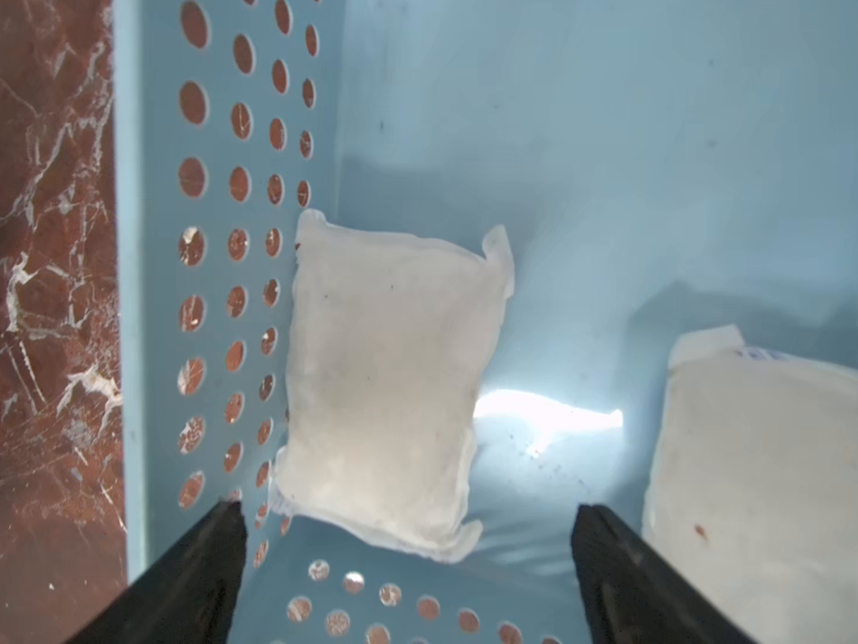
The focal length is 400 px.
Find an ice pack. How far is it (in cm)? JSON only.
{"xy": [387, 377], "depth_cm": 13.0}
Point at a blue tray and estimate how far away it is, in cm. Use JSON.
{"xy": [651, 88], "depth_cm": 12.7}
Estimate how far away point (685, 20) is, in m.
0.12
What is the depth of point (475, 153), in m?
0.14
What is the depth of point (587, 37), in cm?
12.9
